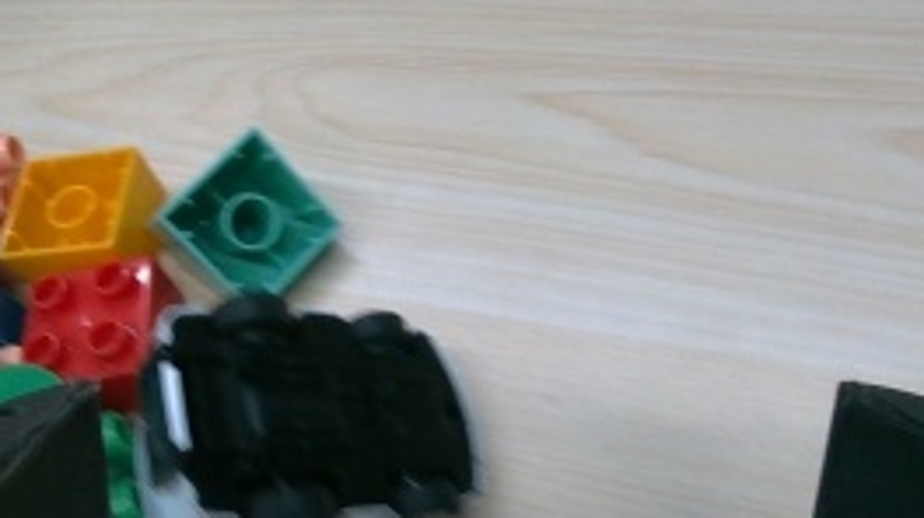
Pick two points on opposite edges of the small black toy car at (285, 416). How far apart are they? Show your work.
Actual size ≈ 6.2 cm
Edge pixels: (141, 433), (458, 397)
Apparent size = √((458 − 141)² + (433 − 397)²) = 319 px
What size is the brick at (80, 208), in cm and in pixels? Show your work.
Actual size ≈ 4.0 cm
Edge pixels: (1, 227), (161, 190)
Apparent size = √((161 − 1)² + (227 − 190)²) = 164 px
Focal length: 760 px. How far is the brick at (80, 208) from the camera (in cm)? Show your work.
Distance from the camera = focal length × actual size ÷ apparent size = 760 × 4.0 ÷ 164 = 18.5 cm
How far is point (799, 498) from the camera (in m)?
0.147
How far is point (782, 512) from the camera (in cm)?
14.6
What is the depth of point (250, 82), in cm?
23.2
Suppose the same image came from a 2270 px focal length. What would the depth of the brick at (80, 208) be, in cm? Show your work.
Distance from the camera = focal length × actual size ÷ apparent size = 2270 × 4.0 ÷ 164 = 55.4 cm
